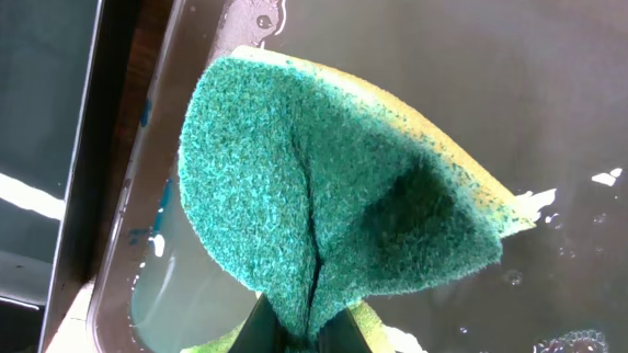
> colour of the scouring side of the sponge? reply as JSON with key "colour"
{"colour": "green"}
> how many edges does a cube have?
A cube has 12 edges.
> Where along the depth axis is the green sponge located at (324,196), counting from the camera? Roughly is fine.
80 mm.
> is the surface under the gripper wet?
Yes, it looks wet.
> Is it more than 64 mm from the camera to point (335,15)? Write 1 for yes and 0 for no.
1
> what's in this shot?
A black gripper is pinching a sponge with a rough scouring side over a wet, dark, shiny surface.
